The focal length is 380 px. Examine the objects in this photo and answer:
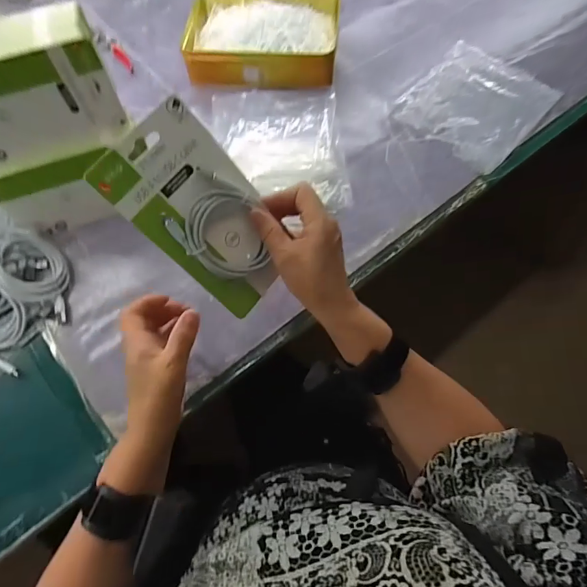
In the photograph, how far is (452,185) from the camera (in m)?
0.548

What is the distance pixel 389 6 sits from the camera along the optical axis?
2.428 ft

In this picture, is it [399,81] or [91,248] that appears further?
[399,81]

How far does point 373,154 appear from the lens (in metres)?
0.582

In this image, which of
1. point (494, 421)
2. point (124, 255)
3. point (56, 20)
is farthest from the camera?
point (124, 255)

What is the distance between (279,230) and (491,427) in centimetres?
25.6

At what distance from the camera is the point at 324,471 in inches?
19.15

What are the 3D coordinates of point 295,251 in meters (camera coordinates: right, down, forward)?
(0.002, -0.036, 0.329)

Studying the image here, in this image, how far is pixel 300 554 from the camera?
0.271 m

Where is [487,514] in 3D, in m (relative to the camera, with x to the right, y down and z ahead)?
(0.142, 0.162, 0.278)

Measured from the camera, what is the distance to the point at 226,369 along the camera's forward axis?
44.6cm

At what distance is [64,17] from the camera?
0.388m

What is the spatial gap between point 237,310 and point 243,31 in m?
0.537

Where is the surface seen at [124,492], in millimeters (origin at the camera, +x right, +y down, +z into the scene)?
(-146, 172, 328)

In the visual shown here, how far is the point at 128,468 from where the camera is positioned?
13.11 inches

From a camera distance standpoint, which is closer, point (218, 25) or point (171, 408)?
point (171, 408)

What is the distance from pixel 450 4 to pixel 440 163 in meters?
0.441

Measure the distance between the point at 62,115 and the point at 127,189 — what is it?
0.217 m

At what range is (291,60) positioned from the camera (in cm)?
59.8

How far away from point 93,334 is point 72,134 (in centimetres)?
23.8

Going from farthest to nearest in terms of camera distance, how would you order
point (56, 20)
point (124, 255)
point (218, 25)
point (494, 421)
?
1. point (218, 25)
2. point (124, 255)
3. point (56, 20)
4. point (494, 421)

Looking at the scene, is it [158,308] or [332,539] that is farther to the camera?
[158,308]

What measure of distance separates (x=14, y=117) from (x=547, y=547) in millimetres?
596
